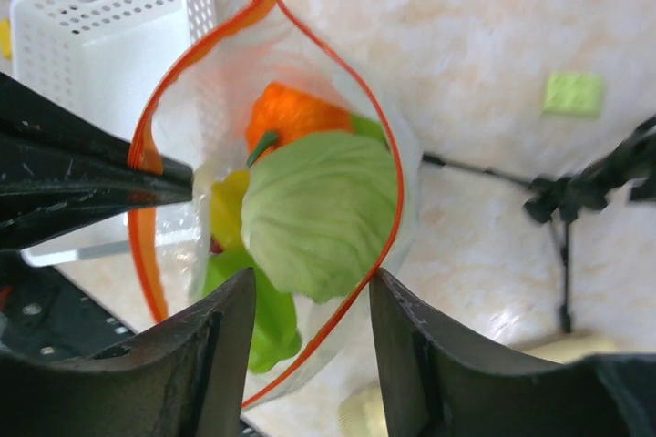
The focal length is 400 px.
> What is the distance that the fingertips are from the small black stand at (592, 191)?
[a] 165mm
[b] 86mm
a
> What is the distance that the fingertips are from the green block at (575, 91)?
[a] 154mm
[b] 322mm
b
